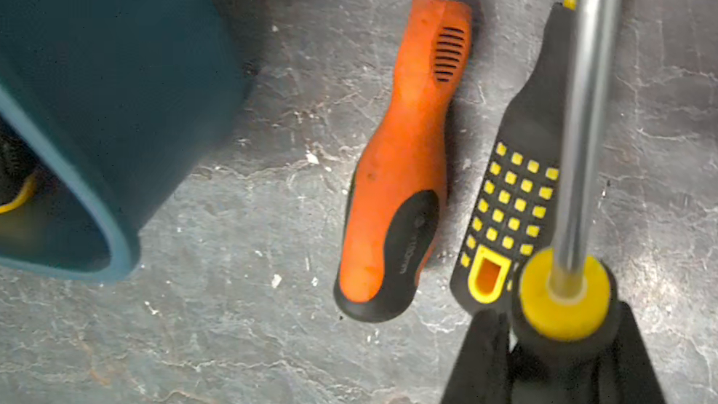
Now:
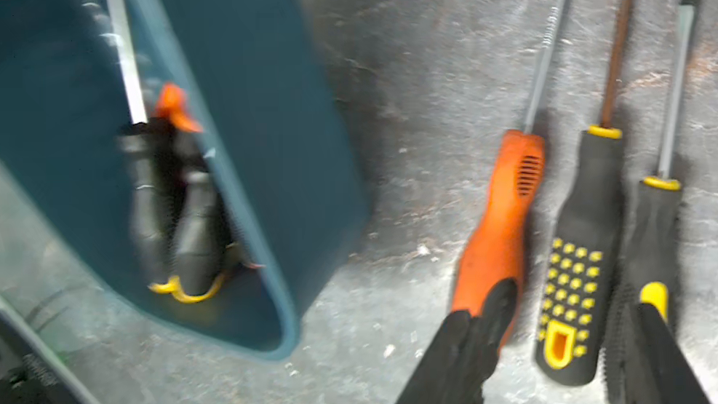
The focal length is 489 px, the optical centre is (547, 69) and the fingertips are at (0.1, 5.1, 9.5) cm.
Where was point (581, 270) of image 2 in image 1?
[529, 189]
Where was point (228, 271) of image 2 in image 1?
[36, 172]
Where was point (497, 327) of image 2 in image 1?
[411, 252]
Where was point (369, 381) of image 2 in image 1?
[253, 317]
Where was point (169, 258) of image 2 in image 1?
out of view
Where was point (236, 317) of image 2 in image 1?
[55, 235]
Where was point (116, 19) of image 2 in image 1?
out of view
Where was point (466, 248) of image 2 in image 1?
[366, 155]
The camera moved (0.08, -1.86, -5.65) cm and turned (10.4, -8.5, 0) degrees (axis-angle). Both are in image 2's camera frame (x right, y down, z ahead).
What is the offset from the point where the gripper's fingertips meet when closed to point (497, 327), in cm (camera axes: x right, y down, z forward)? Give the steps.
Match in image 1: (411, 252)
Lens distortion: small, but non-square pixels can throw off triangulation
Estimated depth ≈ 20.2 cm
Right of the camera ≈ -2.1 cm
Down from the camera ≈ 10.0 cm
Offset = (right, down, depth) - fingertips = (-2.1, 10.0, 20.2) - (0.1, 5.1, 9.5) = (-2.2, 4.9, 10.7) cm
Would closing now pinch that exact spot? no
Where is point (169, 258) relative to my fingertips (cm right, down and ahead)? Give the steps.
Match in image 1: out of view, so can't triangulate
Estimated depth ≈ 23.7 cm
Right of the camera ≈ -18.4 cm
Down from the camera ≈ 8.6 cm
Offset = (right, down, depth) - fingertips = (-18.4, 8.6, 23.7) - (0.1, 5.1, 9.5) = (-18.5, 3.5, 14.2) cm
Would closing now pinch that exact spot? no
